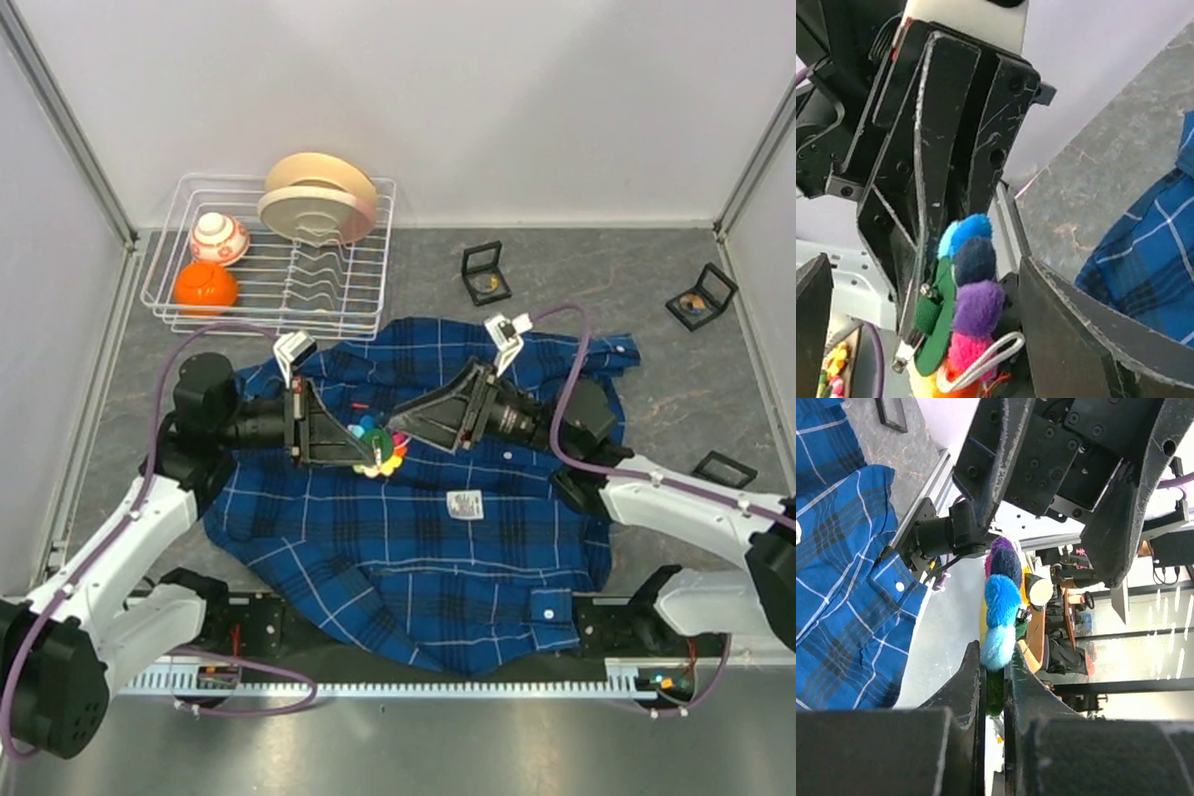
From where this photo was taken, how far away is the brooch at pixel x=961, y=319? Roughly is fine.
~16 cm
Which is closest to the camera between the spot at pixel x=875, y=242 and the spot at pixel x=1132, y=143?
The spot at pixel x=875, y=242
The spot at pixel x=1018, y=207 farther than the spot at pixel x=887, y=197 by? Roughly is fine.
~47 cm
Is the spot at pixel x=1069, y=157 nearer the camera than the spot at pixel x=931, y=100, or is it the reverse?
The spot at pixel x=931, y=100
Estimate how far from the lens the spot at pixel x=1081, y=182 is. Roughly is fine.
~62 cm
How far is the spot at pixel x=1081, y=182 from the brooch at pixel x=961, y=319? Roughly is fine.
~48 cm
